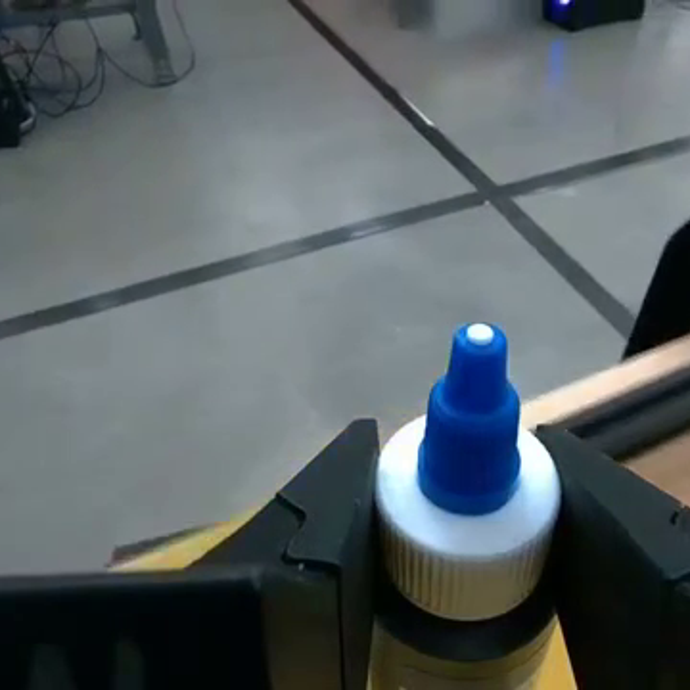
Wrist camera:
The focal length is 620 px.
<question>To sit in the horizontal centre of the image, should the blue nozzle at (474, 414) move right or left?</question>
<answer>left</answer>
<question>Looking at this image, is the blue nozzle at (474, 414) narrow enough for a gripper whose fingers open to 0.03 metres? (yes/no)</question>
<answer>yes</answer>
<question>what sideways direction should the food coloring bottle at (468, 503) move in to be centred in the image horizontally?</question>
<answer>left</answer>
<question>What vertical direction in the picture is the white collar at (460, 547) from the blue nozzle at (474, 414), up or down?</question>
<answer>down</answer>
